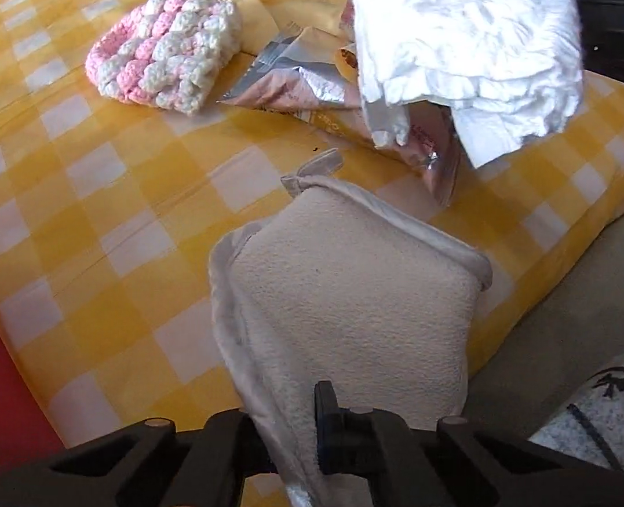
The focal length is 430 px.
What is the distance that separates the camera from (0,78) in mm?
233

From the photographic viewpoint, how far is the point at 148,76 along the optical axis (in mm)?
201

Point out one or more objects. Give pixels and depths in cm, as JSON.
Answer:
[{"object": "crumpled white tissue", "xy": [471, 41], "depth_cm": 10.6}, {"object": "yellow checked cloth", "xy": [37, 180], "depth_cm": 19.9}, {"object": "foil wrapper", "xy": [302, 82], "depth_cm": 19.4}]

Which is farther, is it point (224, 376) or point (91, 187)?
point (91, 187)

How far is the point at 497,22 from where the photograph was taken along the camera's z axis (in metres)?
0.103

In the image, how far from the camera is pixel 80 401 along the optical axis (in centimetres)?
15.5

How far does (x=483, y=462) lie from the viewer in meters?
0.069

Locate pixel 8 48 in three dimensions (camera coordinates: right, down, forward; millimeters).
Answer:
(-234, -166, 248)

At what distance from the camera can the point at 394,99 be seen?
126 millimetres

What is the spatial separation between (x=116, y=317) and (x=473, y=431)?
0.491ft

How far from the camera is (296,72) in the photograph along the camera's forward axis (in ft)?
0.631

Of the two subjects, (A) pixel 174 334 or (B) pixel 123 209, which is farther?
(B) pixel 123 209

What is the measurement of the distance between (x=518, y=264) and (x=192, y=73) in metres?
0.191

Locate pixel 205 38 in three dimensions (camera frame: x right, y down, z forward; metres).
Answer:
(-0.056, -0.116, 0.207)

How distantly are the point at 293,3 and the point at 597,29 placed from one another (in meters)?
0.226

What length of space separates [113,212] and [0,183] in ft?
0.269

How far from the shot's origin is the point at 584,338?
0.216m

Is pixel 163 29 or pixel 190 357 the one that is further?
pixel 163 29
